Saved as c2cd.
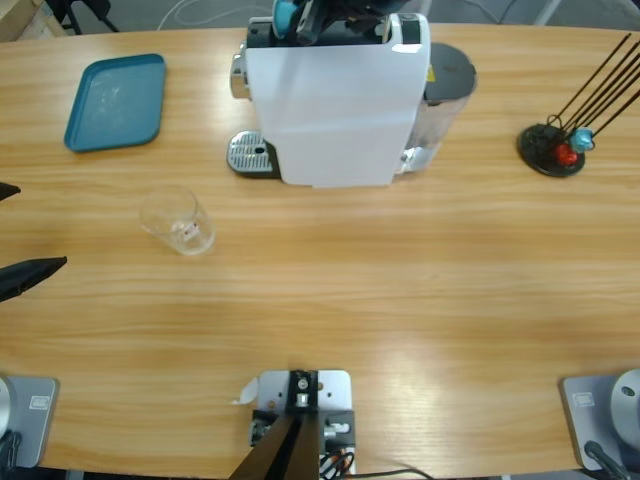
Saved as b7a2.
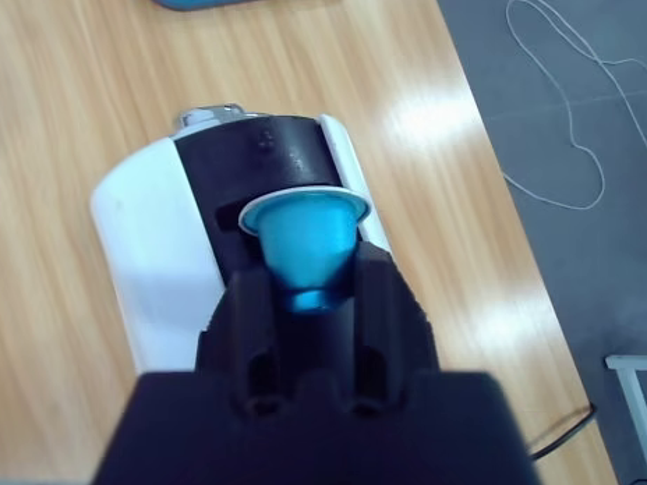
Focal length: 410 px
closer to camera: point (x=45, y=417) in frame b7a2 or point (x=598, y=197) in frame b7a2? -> point (x=45, y=417) in frame b7a2
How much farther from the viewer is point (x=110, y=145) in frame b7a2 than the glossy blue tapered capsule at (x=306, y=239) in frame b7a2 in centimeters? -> 22.1cm
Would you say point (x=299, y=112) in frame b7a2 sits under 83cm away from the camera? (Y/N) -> Y
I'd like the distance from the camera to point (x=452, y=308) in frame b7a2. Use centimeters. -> 41.6cm
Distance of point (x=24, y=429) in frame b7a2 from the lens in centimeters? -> 25.4cm
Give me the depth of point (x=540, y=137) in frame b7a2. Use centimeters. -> 177.4cm
